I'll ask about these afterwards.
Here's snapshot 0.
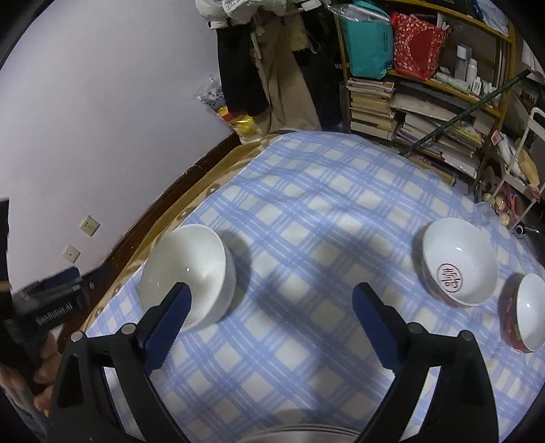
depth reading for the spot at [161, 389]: 19cm
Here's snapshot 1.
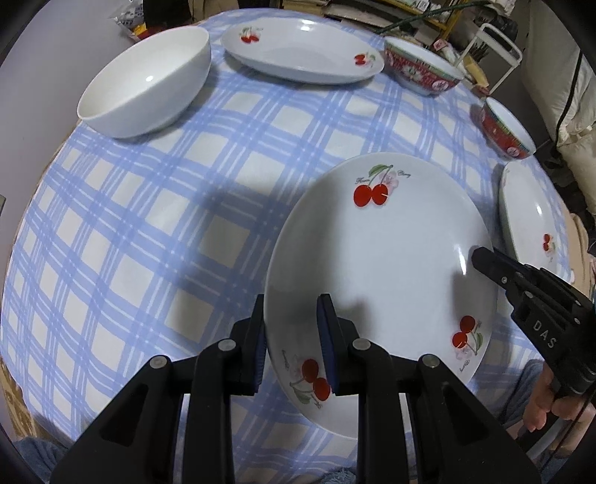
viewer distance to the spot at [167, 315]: 13cm
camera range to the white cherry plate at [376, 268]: 14cm
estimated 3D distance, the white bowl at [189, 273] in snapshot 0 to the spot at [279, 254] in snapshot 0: 13cm
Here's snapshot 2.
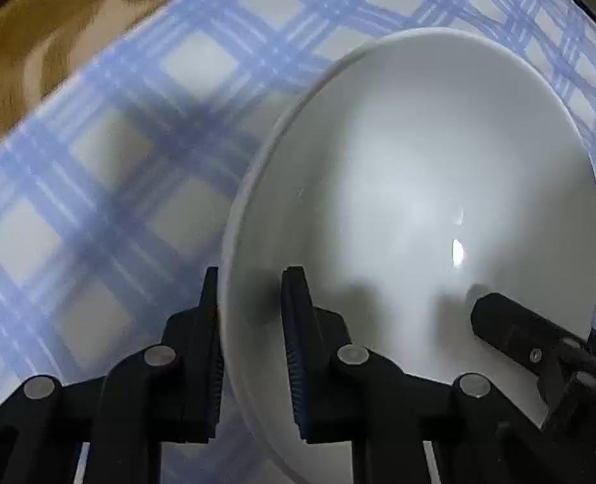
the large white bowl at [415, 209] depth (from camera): 16cm
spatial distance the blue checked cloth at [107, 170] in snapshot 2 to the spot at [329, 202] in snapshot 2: 9cm
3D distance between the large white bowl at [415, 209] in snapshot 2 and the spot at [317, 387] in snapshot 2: 10cm
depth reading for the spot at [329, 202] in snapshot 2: 14cm
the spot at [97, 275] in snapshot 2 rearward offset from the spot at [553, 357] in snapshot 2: 3cm
